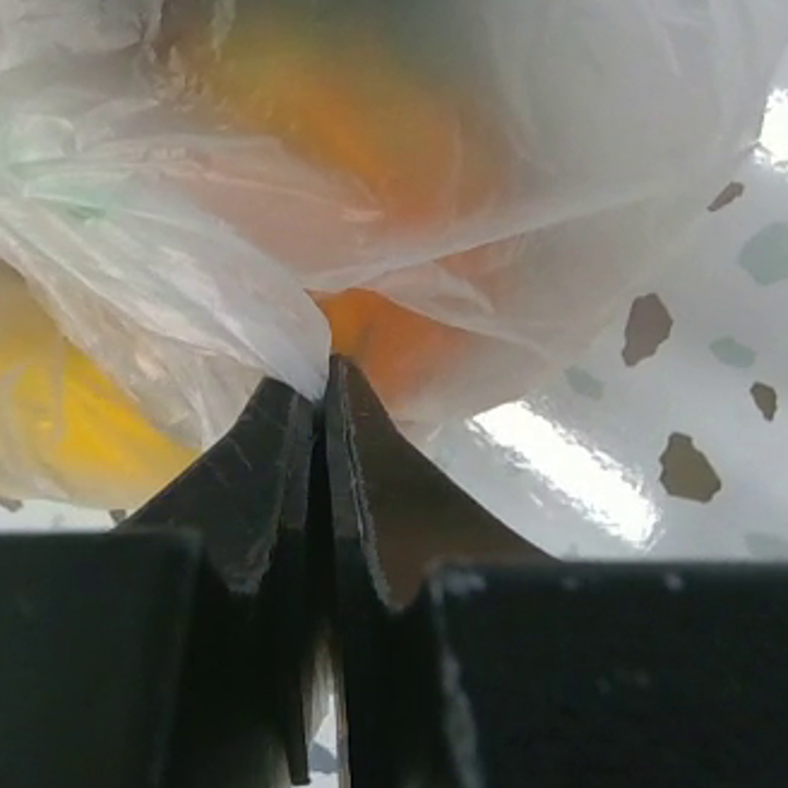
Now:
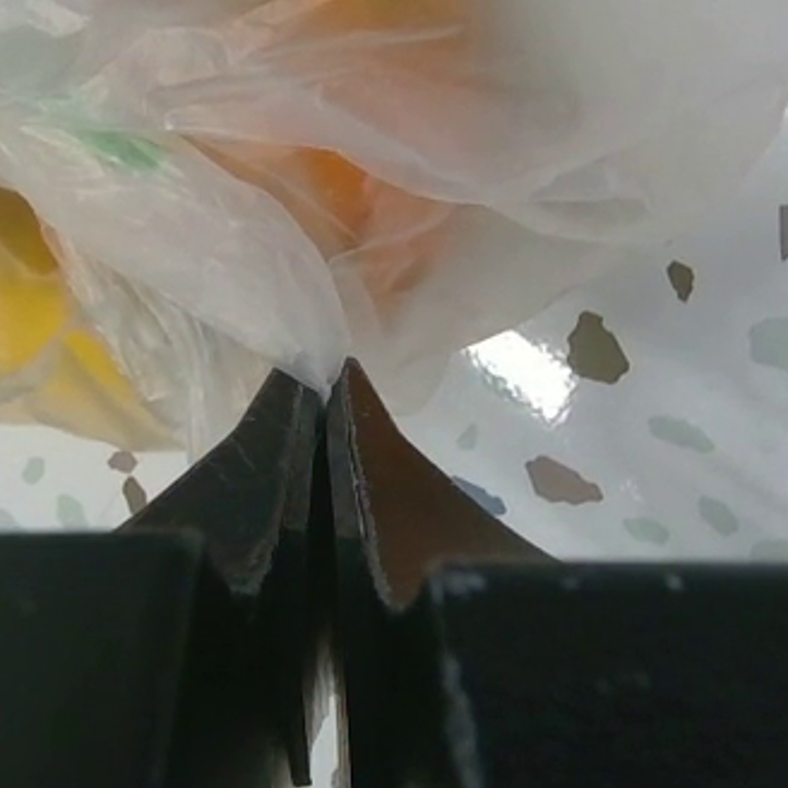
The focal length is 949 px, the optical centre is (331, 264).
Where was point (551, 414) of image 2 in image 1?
[646, 533]
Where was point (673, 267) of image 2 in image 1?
[756, 388]
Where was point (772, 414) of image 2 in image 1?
out of view
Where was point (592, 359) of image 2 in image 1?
[684, 478]
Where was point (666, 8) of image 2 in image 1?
[730, 151]
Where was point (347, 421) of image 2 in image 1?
on the gripper
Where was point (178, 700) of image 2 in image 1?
on the gripper
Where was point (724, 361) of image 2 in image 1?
out of view
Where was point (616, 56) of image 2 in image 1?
[686, 196]
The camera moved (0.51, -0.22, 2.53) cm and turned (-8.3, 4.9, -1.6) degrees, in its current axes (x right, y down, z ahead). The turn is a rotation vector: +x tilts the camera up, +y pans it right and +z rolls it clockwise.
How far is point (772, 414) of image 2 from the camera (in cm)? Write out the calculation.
Same point in image 1: out of view, so can't triangulate
Estimated depth ≈ 23.8 cm
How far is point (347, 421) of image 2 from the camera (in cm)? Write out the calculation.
Same point in image 1: it moves with the camera, so can't triangulate
Estimated depth ≈ 11.2 cm
